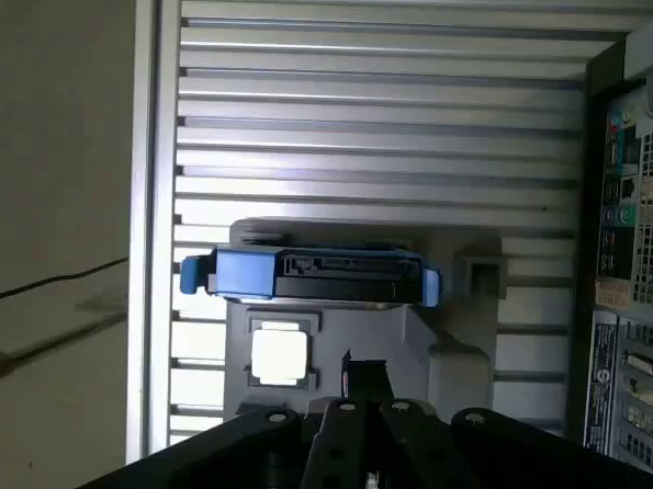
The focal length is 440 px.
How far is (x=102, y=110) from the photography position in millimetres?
1154

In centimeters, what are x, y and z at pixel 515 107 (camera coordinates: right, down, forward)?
(14.9, -10.8, 34.1)

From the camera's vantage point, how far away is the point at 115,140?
1.154 metres

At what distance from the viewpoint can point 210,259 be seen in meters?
0.199

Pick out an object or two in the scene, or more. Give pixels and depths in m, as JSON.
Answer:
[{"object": "disk", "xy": [314, 276], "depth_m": 0.196}]

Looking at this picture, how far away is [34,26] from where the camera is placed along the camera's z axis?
1159mm

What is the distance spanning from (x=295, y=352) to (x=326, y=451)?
0.251 meters

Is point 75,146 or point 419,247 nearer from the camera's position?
point 419,247

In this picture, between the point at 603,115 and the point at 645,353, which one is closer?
the point at 645,353

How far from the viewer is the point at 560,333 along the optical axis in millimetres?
345

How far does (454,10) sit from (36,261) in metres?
1.237

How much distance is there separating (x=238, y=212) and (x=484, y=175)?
198 millimetres

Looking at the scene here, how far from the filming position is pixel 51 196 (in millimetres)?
1164

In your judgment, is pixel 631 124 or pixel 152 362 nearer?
pixel 631 124

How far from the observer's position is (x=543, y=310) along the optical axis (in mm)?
345

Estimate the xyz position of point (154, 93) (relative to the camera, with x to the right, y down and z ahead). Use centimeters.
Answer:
(-14.0, -12.3, 35.3)

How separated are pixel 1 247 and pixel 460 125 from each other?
1.298m

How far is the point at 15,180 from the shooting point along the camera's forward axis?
116.6 centimetres
